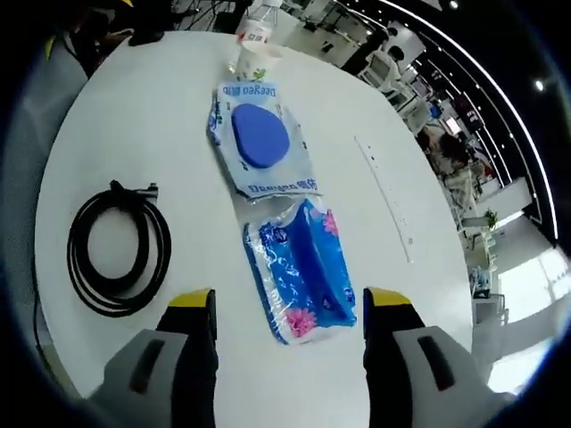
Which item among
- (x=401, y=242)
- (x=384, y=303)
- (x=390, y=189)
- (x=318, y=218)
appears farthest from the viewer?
(x=390, y=189)

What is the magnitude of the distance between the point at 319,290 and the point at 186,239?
0.14 m

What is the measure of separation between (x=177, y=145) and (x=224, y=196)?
88 mm

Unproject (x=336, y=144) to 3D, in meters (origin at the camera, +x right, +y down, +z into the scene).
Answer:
(0.090, -0.125, 0.333)

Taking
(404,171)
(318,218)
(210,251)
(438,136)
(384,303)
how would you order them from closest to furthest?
(384,303) → (210,251) → (318,218) → (404,171) → (438,136)

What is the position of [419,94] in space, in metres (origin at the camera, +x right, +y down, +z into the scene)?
(2.332, -2.062, 2.285)

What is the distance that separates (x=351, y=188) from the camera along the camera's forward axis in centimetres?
29.7

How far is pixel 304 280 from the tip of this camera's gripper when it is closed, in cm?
5.4

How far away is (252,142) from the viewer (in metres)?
0.22

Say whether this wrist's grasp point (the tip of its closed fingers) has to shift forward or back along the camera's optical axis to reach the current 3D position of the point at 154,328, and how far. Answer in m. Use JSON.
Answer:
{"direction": "back", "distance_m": 0.019}

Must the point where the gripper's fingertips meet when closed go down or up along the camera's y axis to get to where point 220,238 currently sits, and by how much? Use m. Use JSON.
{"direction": "up", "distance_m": 0.028}

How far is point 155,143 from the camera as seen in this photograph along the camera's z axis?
17.2 cm

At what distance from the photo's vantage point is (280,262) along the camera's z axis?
0.18 meters

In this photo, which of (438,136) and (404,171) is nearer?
(404,171)

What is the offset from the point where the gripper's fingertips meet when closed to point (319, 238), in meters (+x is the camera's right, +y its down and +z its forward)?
(0.018, -0.028, 0.049)

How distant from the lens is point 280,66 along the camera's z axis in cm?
38.7

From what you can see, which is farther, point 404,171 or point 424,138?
point 424,138

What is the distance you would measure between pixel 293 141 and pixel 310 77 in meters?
0.33

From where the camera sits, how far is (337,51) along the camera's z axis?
3121 mm

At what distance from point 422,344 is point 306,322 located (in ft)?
0.47

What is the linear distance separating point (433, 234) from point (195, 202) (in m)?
0.56

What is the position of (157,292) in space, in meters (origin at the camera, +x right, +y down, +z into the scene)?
(-0.116, 0.073, 0.124)

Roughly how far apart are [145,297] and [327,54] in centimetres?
509.2

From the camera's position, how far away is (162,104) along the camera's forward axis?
0.634ft

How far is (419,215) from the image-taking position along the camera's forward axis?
405 millimetres

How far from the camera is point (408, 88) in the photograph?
7.808 feet

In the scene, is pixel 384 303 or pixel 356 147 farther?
pixel 356 147
